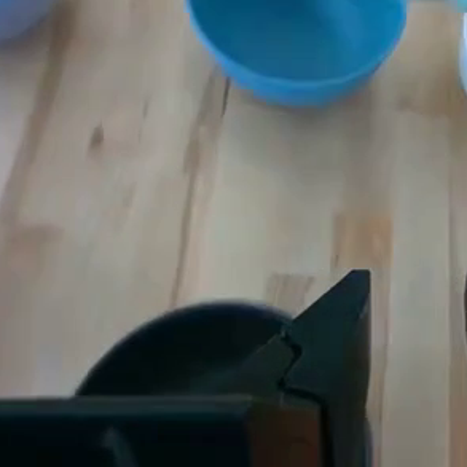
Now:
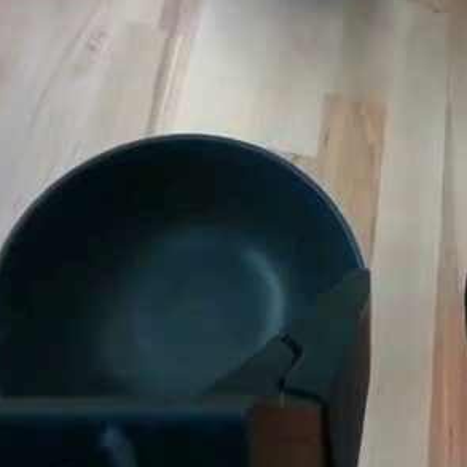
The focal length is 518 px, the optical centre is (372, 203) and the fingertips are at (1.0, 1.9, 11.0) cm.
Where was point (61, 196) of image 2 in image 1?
[116, 357]
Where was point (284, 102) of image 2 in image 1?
[296, 226]
